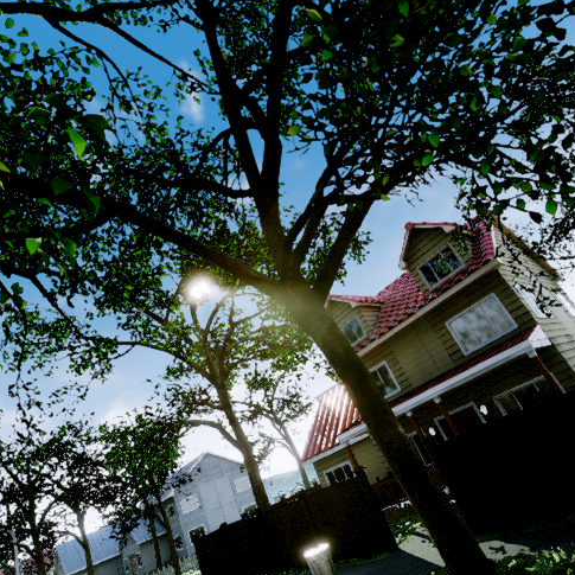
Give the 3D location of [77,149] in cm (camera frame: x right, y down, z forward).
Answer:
(-110, -72, 202)

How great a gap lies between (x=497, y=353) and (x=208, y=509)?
38.9 metres

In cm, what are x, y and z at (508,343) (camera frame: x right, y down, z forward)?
(677, 175, 1178)

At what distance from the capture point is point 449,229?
558 inches

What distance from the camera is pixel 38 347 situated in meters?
21.3

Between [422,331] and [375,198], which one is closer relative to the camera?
[375,198]

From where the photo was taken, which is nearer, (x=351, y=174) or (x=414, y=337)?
(x=351, y=174)

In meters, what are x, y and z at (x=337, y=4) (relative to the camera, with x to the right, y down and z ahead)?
(0.43, -2.46, 3.51)

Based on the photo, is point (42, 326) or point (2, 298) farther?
point (42, 326)

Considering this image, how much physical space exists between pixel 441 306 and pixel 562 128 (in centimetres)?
1089

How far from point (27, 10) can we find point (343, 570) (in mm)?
17445

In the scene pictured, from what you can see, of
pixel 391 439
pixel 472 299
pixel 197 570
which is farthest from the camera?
pixel 197 570

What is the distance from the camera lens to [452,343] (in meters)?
14.1

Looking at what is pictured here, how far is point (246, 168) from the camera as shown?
330 inches

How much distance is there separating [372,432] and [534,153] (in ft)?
15.4

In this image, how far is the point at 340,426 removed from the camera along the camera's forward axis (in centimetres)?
1886

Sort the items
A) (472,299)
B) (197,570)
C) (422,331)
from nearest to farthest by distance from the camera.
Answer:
(472,299) < (422,331) < (197,570)

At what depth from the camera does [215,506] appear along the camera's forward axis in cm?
4005

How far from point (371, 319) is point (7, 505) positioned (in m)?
44.8

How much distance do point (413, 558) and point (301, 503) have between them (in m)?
4.55

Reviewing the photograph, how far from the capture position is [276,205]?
28.0ft

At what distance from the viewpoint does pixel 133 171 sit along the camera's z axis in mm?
9074

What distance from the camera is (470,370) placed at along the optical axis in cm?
1165
